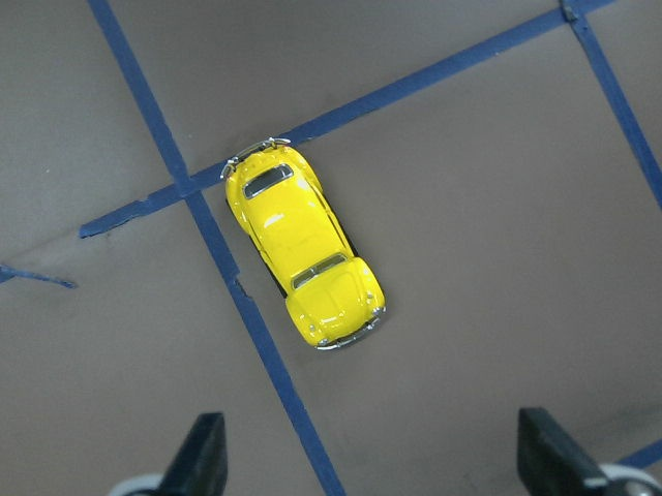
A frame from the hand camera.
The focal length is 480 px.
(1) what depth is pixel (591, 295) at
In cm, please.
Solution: 26.8 cm
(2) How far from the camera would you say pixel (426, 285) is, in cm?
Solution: 26.7 cm
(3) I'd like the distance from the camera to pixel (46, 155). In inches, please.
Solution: 10.4 in
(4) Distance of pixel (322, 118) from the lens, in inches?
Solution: 10.5 in
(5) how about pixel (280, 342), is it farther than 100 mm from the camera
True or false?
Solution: true
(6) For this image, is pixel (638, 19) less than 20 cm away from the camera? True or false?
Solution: false
